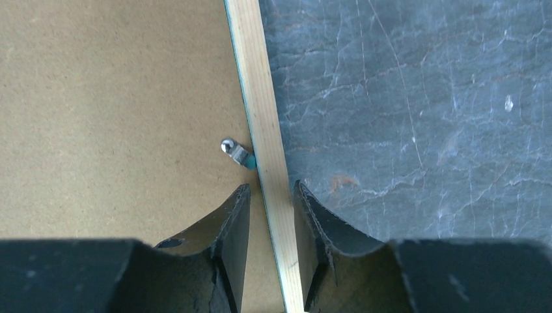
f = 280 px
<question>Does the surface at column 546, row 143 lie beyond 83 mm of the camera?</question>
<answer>yes</answer>
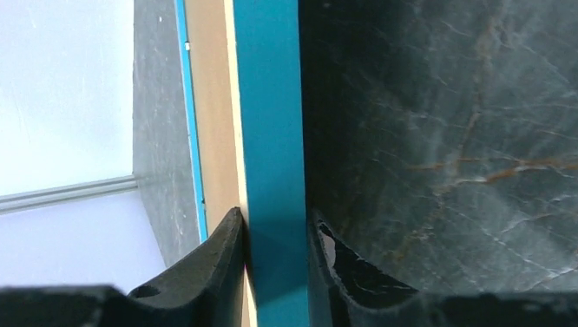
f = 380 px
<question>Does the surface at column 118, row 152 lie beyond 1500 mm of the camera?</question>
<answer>no</answer>
